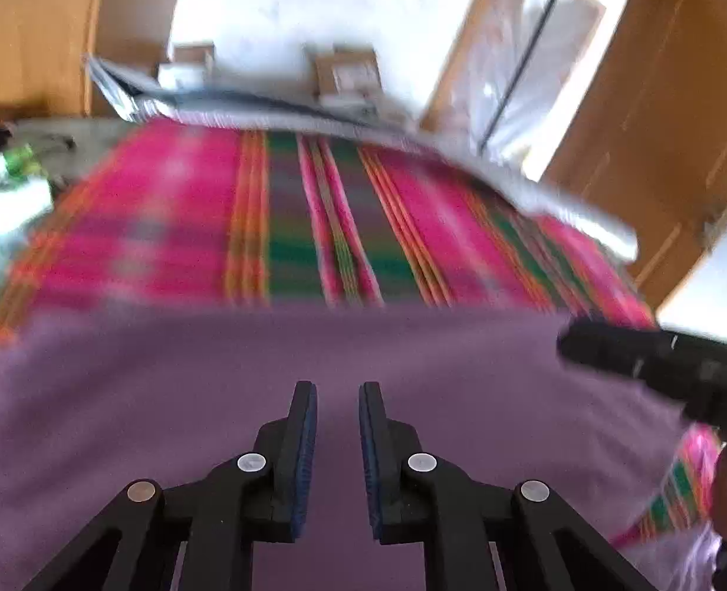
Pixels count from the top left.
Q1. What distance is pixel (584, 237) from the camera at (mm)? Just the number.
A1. 541

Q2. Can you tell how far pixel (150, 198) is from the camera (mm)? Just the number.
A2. 242

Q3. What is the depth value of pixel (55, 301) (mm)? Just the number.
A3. 151

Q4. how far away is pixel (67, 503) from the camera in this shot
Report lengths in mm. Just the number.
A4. 83

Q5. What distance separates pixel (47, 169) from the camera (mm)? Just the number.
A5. 390

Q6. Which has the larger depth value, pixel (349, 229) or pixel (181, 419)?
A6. pixel (349, 229)

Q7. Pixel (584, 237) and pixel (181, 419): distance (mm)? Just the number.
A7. 632

